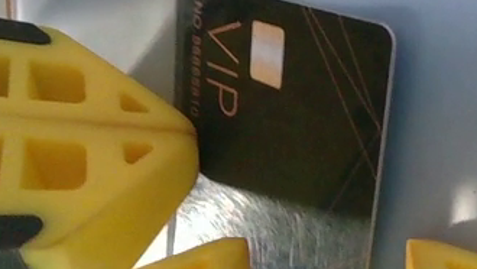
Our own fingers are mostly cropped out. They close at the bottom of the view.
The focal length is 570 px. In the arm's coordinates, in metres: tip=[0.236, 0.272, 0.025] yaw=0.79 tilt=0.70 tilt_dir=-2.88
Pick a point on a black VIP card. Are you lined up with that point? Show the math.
Black VIP card: pixel (282, 81)
Where the gripper would land, going straight down: (354, 249)
Offset right in the picture ≈ -0.015 m
Offset up in the picture ≈ 0.028 m
Picture right, in the arm's axes = (cos(yaw), sin(yaw)) = (cos(0.79), sin(0.79)) = (0.704, 0.710)
Picture up, in the arm's axes = (-sin(yaw), cos(yaw)) = (-0.710, 0.704)
Move = offset right × picture right + offset up × picture up = -0.015 × (0.704, 0.710) + 0.028 × (-0.710, 0.704) = (-0.030, 0.009) m
Goal = tip + move = (0.236, 0.272) + (-0.030, 0.009) = (0.206, 0.281) m
Length of the move = √((-0.030)² + 0.009²) = 0.031 m
Lined up (within 0.02 m)? 0.031 ≥ 0.02, so no
